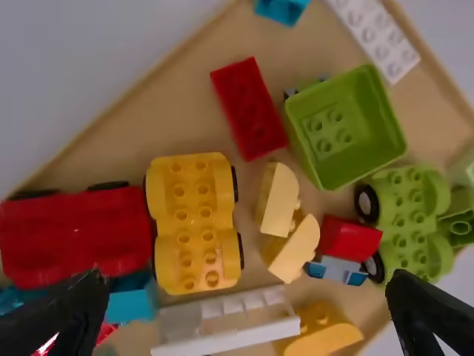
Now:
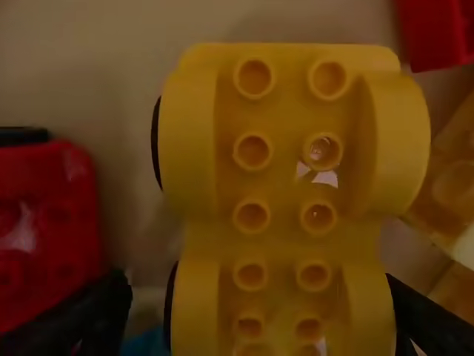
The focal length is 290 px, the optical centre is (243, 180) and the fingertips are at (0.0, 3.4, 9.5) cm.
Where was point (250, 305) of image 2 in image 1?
[185, 253]
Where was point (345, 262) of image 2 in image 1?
[218, 229]
